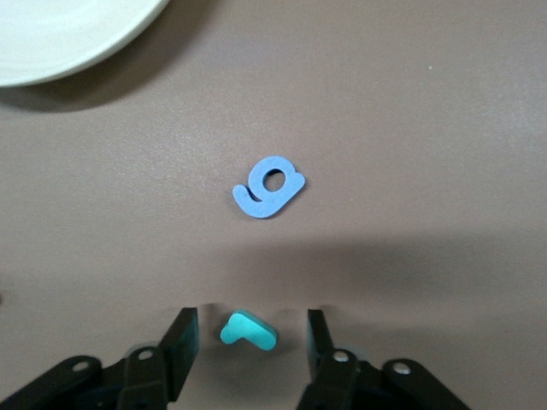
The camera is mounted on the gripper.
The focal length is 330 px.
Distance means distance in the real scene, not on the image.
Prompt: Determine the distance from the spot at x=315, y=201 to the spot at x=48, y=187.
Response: 14.0cm.

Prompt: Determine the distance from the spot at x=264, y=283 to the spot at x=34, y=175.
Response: 13.3cm.

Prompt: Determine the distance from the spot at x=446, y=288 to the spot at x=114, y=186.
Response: 17.8cm.

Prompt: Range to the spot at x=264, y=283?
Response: 16.9cm.

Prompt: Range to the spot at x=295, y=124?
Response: 16.9cm.

